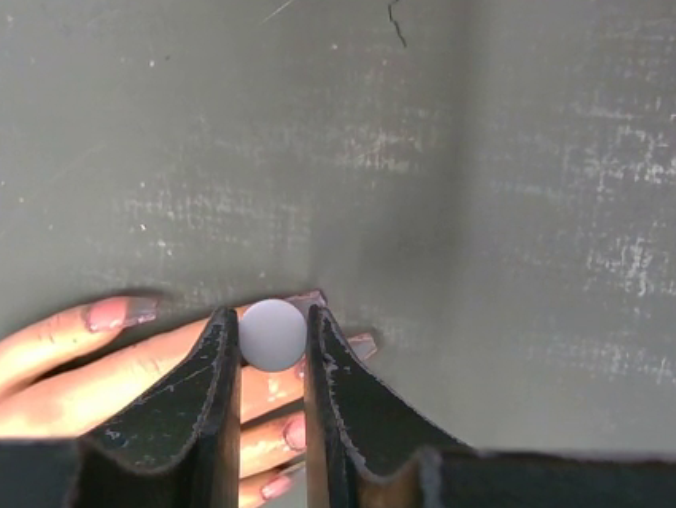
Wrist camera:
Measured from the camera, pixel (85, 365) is 20.1 centimetres away.
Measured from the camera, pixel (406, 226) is 17.9 centimetres away.
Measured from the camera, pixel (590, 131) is 16.0 centimetres away.
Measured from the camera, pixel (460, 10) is 16.0 centimetres away.
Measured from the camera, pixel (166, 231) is 20.0 centimetres away.
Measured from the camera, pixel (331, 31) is 17.0 centimetres away.
